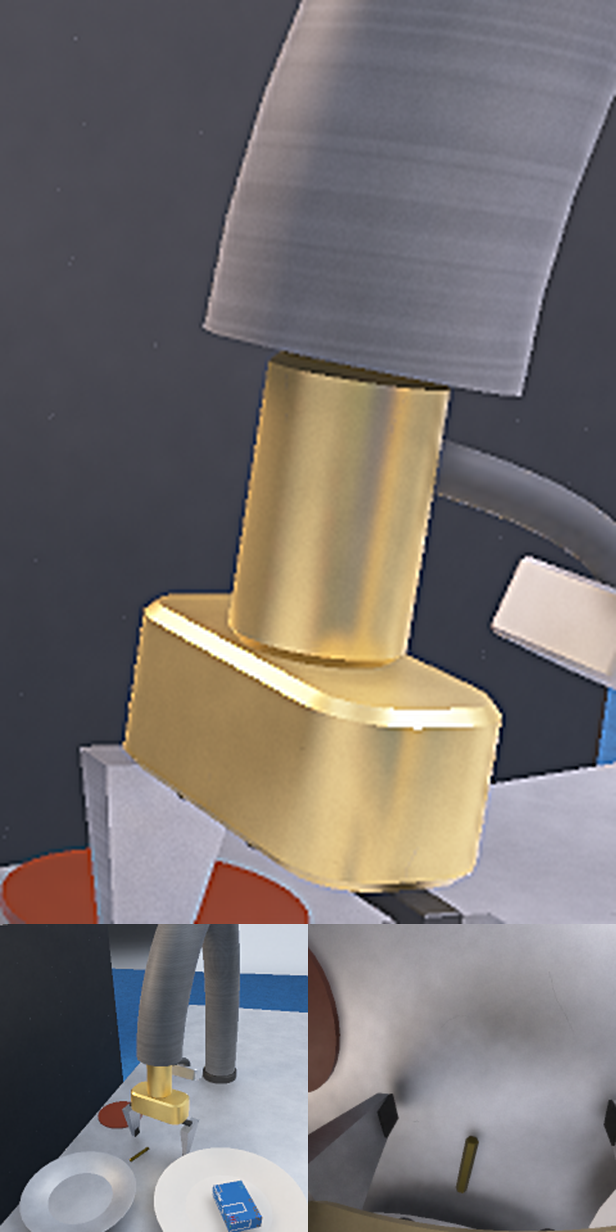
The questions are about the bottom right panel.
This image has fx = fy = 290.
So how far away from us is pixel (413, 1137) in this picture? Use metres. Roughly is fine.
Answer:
~0.17 metres
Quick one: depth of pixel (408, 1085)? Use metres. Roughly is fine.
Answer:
~0.15 metres
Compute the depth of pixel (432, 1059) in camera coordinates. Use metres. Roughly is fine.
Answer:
~0.14 metres
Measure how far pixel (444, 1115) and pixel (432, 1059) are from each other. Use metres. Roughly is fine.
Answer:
~0.03 metres
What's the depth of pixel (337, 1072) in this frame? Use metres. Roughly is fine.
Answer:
~0.16 metres
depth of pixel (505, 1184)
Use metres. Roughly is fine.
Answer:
~0.17 metres
